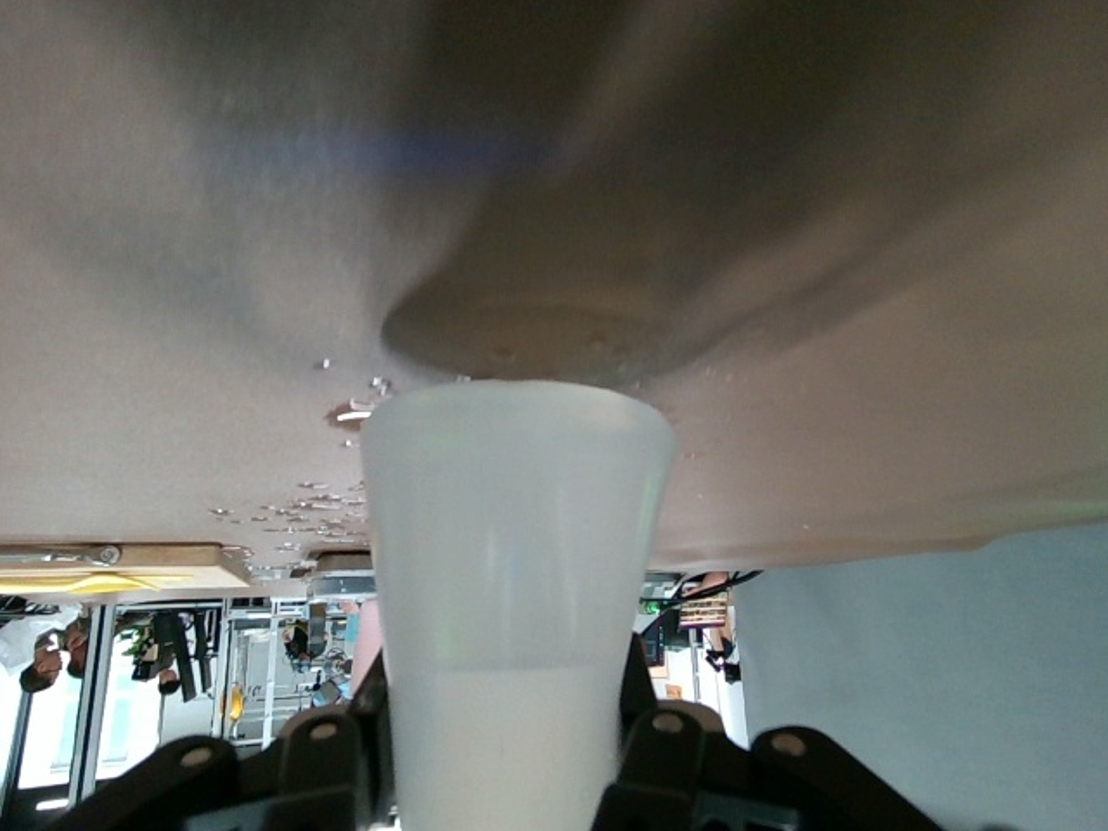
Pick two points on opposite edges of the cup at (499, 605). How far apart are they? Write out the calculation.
Actual size ≈ 5.2 cm
Opposite edges: (380, 605), (634, 605)
Apparent size = 634 − 380 = 254 px
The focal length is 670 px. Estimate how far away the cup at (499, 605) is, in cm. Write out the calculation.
Depth = focal length × actual size ÷ apparent size = 670 × 5.2 ÷ 254 = 13.7 cm
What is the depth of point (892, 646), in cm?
163.2
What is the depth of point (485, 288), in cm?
11.8
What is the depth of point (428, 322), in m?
0.13
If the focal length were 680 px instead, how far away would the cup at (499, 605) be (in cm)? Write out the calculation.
Depth = focal length × actual size ÷ apparent size = 680 × 5.2 ÷ 254 = 13.9 cm
